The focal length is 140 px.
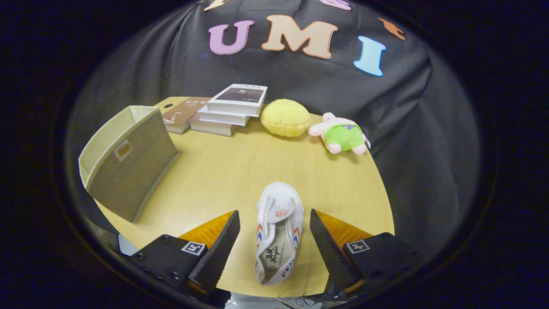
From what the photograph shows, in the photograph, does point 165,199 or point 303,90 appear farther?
point 303,90

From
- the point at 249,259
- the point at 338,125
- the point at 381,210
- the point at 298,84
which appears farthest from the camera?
the point at 298,84

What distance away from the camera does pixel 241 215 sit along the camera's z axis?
0.879ft

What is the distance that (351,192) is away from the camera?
0.345 metres

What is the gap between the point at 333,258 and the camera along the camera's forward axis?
6.8cm

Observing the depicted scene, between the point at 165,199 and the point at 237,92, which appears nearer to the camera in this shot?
the point at 165,199

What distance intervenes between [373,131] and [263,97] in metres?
0.669

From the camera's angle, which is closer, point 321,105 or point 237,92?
point 237,92

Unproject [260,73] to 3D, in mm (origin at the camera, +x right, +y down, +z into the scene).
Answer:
(-96, -540, 622)

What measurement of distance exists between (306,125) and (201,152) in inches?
13.47

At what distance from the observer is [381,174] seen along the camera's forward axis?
2.335 ft

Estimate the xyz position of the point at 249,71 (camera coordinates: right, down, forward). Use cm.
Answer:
(-15.3, -55.8, 61.7)

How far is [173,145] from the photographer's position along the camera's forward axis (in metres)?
0.320

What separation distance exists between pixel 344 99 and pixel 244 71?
0.577 m

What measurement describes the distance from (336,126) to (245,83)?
0.589m

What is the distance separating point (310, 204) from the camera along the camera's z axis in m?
0.308

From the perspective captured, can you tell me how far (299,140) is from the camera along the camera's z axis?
1.560 feet

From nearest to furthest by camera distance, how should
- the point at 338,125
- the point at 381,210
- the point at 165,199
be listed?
1. the point at 165,199
2. the point at 381,210
3. the point at 338,125

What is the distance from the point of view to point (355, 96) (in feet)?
1.977

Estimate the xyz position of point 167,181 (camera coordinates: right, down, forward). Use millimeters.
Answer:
(-286, 65, 279)

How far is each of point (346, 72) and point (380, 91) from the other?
0.724 ft

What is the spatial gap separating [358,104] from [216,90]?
0.844 m

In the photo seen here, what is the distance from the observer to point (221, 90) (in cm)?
71.5
